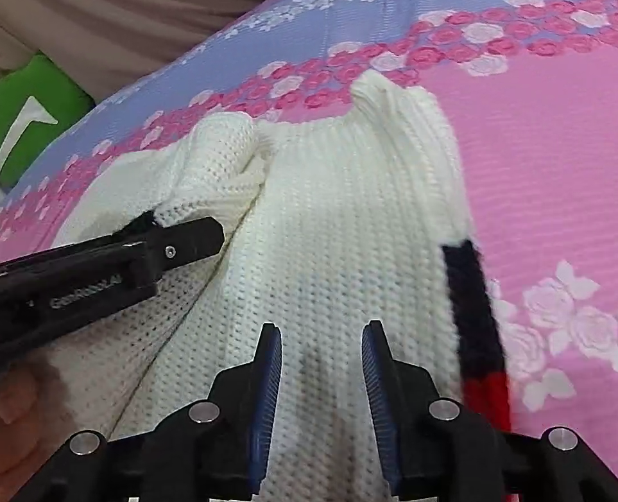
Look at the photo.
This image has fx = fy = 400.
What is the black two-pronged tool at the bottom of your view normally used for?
It is normally used for gripping and picking things up.
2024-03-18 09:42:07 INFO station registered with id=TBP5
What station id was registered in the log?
The registered station id is TBP5.
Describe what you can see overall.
A white knitted garment with a black and red band along one edge lies on a pink and blue floral sheet. Black gripper parts reach in from the left and the bottom, and part of a hand shows at the left edge. Behind the garment there is a green item with a white mark, next to some brownish fabric.
Give the depth of the spot at (603, 151) relative to the camera. [metres]
0.172 m.
Between the spot at (599, 200) and the spot at (427, 362), what's the distance in metres?
0.130 m.
Next, the distance between the sweater @ (336, 225) and the green cushion @ (22, 122). [metres]
0.926 m.
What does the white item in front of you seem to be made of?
It seems to be made of knitted yarn.
